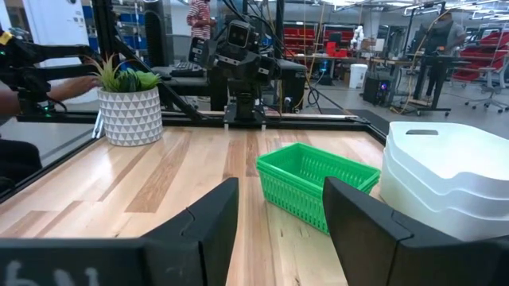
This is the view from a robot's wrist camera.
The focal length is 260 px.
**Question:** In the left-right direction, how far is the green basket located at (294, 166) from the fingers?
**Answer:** Roughly 60 millimeters right for the green basket.

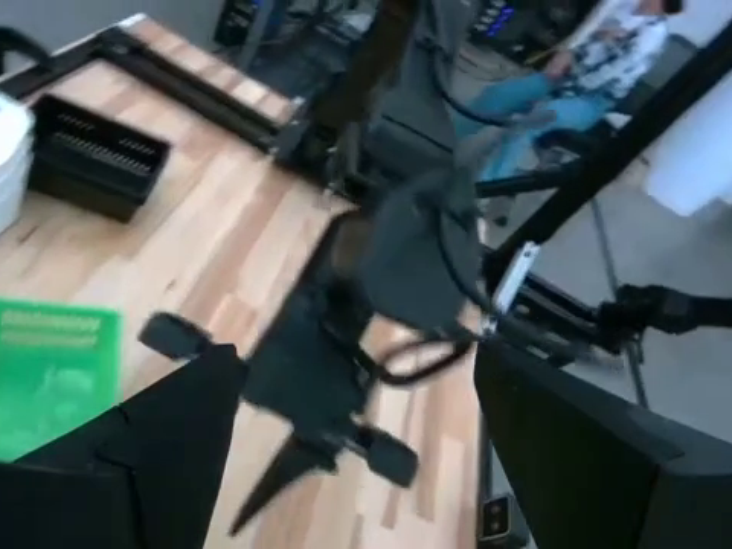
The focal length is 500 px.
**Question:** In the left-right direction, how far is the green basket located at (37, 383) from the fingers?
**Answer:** Roughly 252 millimeters left for the green basket.

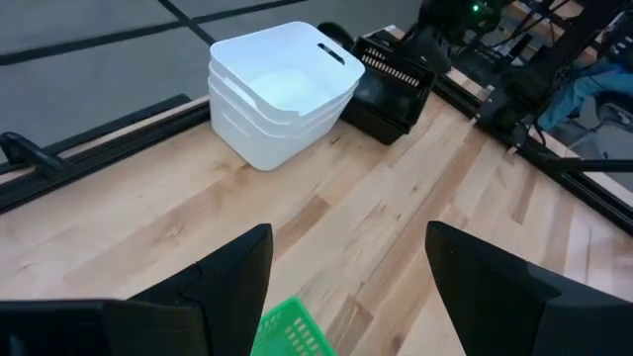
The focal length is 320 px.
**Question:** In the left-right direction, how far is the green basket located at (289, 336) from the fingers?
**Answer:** Roughly 43 millimeters left for the green basket.

